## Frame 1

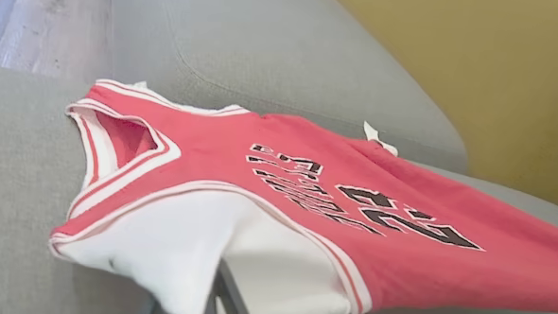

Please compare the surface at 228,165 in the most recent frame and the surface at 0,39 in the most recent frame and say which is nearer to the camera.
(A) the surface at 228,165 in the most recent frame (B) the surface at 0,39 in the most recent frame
(A) the surface at 228,165 in the most recent frame
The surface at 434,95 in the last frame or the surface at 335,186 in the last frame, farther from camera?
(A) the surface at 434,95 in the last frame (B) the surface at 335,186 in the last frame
(A) the surface at 434,95 in the last frame
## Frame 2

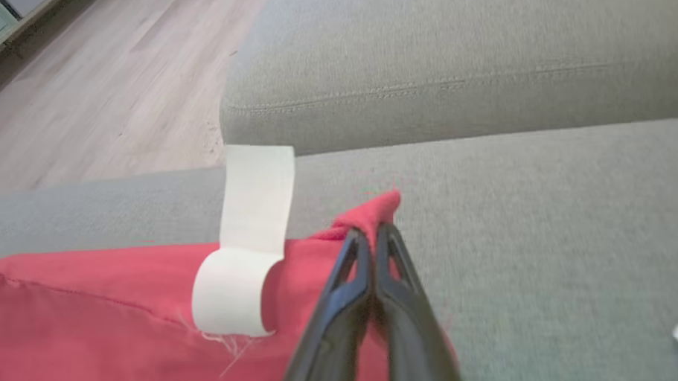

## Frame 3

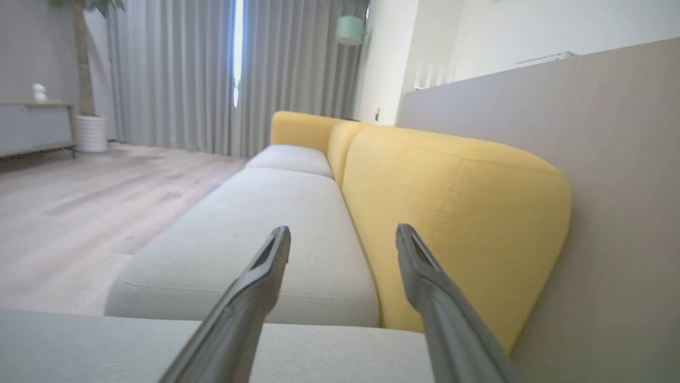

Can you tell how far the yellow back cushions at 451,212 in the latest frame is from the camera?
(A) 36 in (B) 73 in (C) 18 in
(C) 18 in
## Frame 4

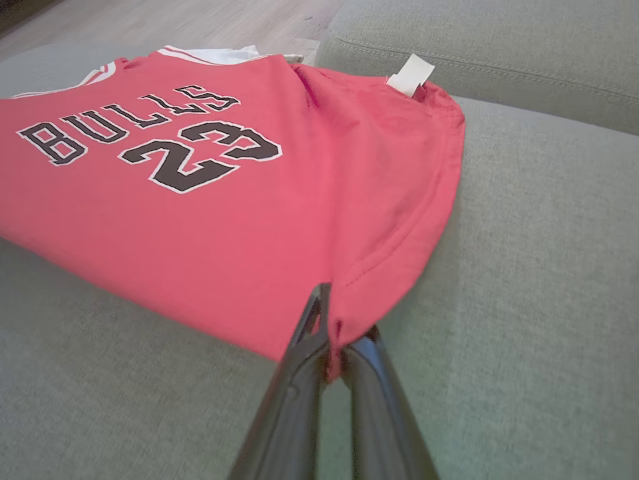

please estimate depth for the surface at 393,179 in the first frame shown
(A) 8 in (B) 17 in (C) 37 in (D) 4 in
(B) 17 in
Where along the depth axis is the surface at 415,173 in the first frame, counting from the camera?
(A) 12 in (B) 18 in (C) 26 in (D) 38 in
(B) 18 in
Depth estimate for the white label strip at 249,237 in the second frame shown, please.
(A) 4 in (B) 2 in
(A) 4 in
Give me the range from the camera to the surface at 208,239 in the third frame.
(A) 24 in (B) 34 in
(A) 24 in
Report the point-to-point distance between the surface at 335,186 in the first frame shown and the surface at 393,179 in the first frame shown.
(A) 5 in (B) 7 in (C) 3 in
(C) 3 in
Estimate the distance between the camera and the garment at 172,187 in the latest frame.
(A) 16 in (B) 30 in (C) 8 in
(C) 8 in
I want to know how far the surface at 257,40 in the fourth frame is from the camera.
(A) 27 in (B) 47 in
(B) 47 in
